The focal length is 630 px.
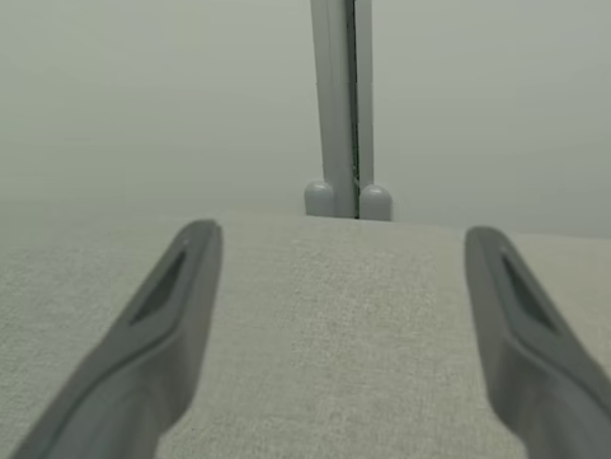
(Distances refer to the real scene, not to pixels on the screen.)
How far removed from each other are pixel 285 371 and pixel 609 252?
0.754ft

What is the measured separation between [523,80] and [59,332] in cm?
49.6

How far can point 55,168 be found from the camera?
0.86 m

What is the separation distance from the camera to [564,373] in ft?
0.24

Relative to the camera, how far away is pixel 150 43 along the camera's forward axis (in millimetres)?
724

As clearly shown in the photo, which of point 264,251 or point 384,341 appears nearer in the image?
point 384,341

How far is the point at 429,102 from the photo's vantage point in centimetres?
66.0

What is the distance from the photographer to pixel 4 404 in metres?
0.29

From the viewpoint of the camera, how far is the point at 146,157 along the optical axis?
81.0 centimetres

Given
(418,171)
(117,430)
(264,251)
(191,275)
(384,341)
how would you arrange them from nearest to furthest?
(117,430)
(191,275)
(384,341)
(264,251)
(418,171)

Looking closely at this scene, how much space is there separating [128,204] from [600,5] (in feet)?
2.04

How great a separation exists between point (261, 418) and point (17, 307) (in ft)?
0.58

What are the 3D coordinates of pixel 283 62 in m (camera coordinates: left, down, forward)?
(0.025, -0.187, 0.687)

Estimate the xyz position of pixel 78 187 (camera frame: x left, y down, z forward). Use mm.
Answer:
(312, -60, 869)

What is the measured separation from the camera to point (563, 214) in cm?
67.9

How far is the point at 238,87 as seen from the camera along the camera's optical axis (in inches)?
28.35

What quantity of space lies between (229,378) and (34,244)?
0.21 metres

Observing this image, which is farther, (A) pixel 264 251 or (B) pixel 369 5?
(B) pixel 369 5

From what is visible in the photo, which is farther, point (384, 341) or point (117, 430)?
point (384, 341)

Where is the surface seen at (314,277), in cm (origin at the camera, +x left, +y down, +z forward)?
(-0.5, 2.7, 36.6)

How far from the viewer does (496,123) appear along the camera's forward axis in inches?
25.53

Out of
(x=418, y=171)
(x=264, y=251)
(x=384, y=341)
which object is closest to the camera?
(x=384, y=341)

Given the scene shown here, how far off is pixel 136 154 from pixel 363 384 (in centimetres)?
60.7
